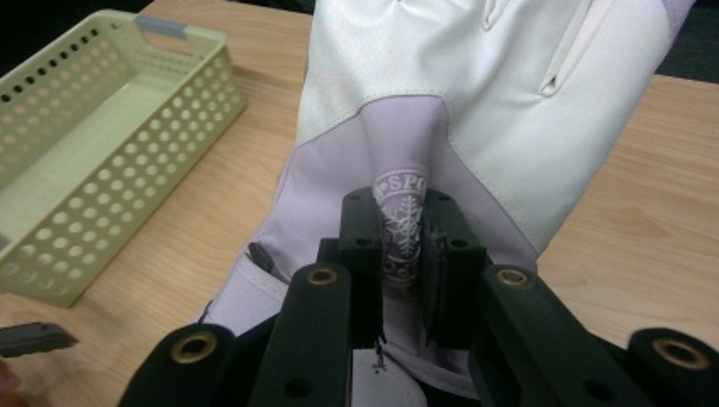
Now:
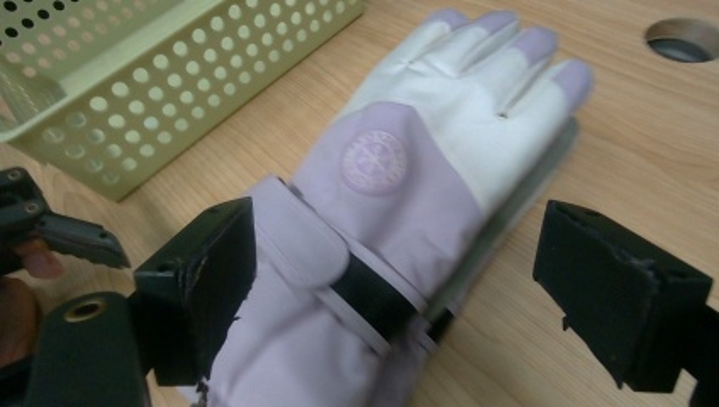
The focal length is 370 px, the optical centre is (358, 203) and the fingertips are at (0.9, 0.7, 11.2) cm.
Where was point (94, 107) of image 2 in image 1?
[40, 238]
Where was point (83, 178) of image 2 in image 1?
[36, 296]
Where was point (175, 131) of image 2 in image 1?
[110, 236]
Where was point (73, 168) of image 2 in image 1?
[27, 290]
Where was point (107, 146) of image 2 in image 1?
[55, 265]
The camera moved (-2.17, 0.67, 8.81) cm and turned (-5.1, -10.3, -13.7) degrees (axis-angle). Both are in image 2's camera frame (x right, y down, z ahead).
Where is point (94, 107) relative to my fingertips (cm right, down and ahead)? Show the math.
In image 1: (40, 238)
Lens distortion: small
With the camera's turn undone = (40, 238) rotated by (5.1, 10.3, 13.7) degrees = (144, 143)
Disparity in x = 144 - 94 = 50 px
Pixels from centre = 144 - 358 = -214 px
Depth = (focal length * move right - pixels from centre * move ahead) / disparity = (370 * (-2.17) - (-214) * 8.81) / 50 = (-802.9 - (-1885.34)) / 50 = 1082.44 / 50 = 21.6 cm
Right of the camera ≈ -15.7 cm
Down from the camera ≈ -5.6 cm
Offset = (right, down, depth) - fingertips = (-15.7, -5.6, 21.6) - (0.9, 0.7, 11.2) = (-16.6, -6.3, 10.4) cm
Between the fingers? no
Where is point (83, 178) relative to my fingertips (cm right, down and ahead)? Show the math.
In image 1: (36, 296)
Lens distortion: small
With the camera's turn undone = (36, 296) rotated by (5.1, 10.3, 13.7) degrees = (133, 192)
Disparity in x = 133 - 83 = 50 px
Pixels from centre = 133 - 358 = -225 px
Depth = (focal length * move right - pixels from centre * move ahead) / disparity = (370 * (-2.17) - (-225) * 8.81) / 50 = (-802.9 - (-1982.25)) / 50 = 1179.35 / 50 = 23.6 cm
Right of the camera ≈ -17.7 cm
Down from the camera ≈ -1.6 cm
Offset = (right, down, depth) - fingertips = (-17.7, -1.6, 23.6) - (0.9, 0.7, 11.2) = (-18.6, -2.3, 12.4) cm
Between the fingers? no
